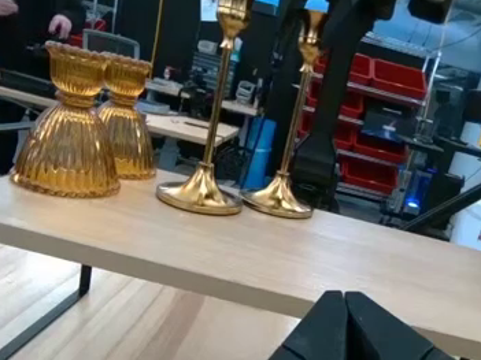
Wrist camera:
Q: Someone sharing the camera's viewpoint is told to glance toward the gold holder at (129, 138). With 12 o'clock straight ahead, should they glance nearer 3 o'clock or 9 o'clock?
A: 9 o'clock
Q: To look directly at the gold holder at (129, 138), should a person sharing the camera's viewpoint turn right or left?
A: left
